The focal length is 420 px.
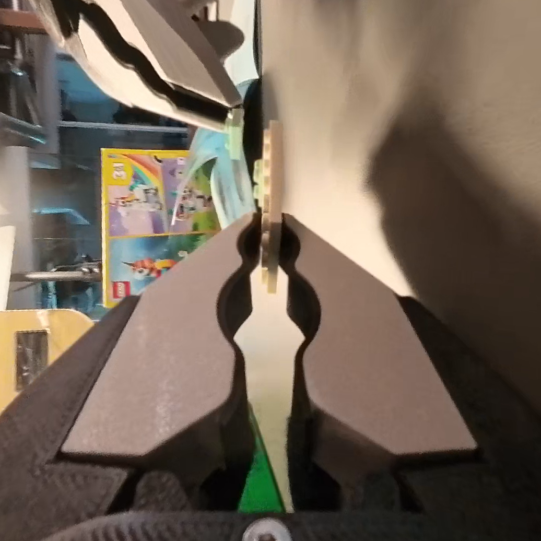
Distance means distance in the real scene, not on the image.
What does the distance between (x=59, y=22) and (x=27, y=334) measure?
0.411 metres

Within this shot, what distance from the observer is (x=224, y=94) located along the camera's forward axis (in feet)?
0.452

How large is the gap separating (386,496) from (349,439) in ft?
0.034

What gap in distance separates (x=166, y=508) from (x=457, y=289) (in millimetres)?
71

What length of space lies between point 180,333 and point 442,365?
0.168 ft

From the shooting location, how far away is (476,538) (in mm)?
52

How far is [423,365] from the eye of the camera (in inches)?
3.12

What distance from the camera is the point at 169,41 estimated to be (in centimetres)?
13.7

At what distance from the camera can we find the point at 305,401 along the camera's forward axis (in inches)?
2.99

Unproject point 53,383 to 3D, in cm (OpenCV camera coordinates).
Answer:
(-3.9, 2.0, 7.5)

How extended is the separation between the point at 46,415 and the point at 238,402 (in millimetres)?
32

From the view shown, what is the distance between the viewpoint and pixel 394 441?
0.218 feet

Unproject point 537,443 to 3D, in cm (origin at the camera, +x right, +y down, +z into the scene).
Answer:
(4.2, 2.7, 6.6)

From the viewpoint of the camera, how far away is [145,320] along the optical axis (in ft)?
0.294

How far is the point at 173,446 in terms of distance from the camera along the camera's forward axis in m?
0.066

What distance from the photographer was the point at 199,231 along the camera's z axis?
1.719 feet

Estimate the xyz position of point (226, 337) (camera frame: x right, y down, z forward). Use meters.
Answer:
(-0.009, 0.013, 0.085)
